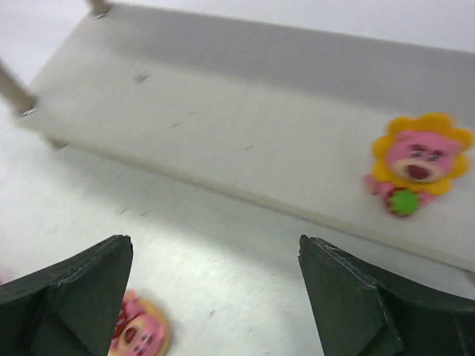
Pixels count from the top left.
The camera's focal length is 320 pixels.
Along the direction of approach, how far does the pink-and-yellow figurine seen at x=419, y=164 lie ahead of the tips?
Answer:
About 5.5 cm, forward only.
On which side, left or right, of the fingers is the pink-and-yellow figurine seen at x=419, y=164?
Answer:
Right, as far as I can tell.
